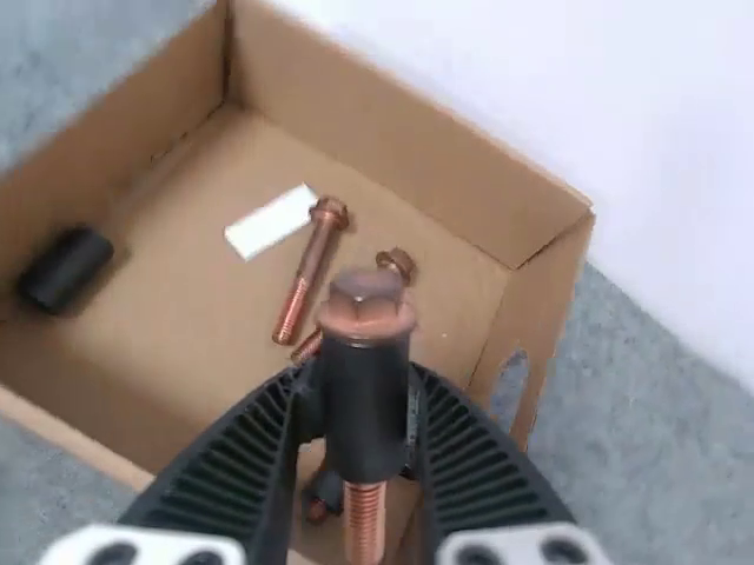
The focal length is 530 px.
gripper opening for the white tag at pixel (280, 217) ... 0.7 inches.
